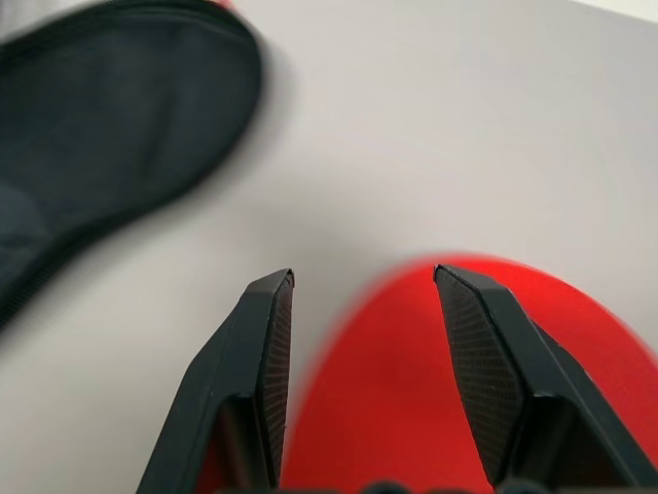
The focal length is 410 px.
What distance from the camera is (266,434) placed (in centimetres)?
6.5

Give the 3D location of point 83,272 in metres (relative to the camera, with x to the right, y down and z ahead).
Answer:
(-0.110, 0.012, 0.184)

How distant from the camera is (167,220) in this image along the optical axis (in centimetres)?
20.3

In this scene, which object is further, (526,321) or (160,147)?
(160,147)

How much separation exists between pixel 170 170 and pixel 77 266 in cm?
6.5

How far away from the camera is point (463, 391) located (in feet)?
0.279

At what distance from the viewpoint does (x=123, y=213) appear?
197 mm

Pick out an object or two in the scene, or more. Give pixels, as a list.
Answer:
- paddle (451,400)

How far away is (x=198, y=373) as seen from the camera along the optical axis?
0.067m

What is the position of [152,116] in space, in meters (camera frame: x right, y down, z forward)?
(-0.099, -0.075, 0.232)

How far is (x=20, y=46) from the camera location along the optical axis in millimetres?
249

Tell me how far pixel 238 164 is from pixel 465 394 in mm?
179

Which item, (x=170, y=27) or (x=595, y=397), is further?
(x=170, y=27)

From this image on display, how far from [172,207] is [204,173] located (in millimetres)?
24

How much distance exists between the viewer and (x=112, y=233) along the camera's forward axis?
0.631 ft

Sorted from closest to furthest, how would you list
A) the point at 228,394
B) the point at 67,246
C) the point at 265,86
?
the point at 228,394, the point at 67,246, the point at 265,86

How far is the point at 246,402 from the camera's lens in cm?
6.1

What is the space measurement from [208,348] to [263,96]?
214 mm
